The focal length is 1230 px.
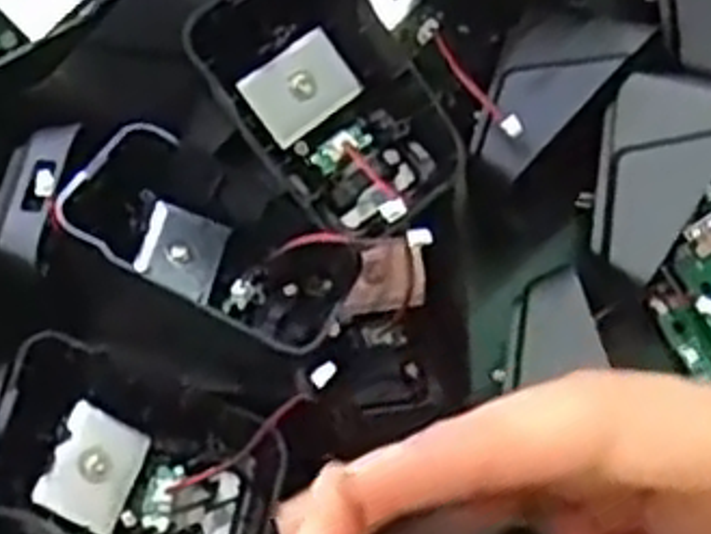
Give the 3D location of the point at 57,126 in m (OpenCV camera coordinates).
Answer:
(-0.073, -0.034, 0.298)

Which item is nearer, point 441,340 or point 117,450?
point 117,450

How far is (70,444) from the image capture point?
0.950 feet

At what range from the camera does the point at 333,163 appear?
12.22 inches

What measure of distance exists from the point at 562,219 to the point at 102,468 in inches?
6.01

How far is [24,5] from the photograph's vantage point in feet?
1.050

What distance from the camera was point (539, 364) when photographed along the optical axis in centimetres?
31.8

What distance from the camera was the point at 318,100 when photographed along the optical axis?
1.009ft

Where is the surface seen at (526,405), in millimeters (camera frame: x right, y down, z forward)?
(29, 23, 211)

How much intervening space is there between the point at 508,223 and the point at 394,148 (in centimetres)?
6.2

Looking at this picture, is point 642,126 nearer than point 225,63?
No

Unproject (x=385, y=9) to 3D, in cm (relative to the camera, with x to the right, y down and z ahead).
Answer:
(0.9, -7.4, 35.2)

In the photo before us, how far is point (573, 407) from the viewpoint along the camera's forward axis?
0.689 ft

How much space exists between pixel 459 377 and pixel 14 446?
0.121 metres

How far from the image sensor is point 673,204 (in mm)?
329

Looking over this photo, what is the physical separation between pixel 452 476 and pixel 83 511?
0.109 metres

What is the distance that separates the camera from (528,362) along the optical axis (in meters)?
0.319

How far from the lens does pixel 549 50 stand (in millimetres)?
346

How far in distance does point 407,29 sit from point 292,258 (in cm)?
9.2

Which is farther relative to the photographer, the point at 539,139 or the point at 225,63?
the point at 539,139

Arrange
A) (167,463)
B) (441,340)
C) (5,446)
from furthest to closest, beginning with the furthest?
(441,340) > (167,463) > (5,446)

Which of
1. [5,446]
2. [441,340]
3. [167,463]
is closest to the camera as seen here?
[5,446]

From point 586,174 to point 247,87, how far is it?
0.341 ft
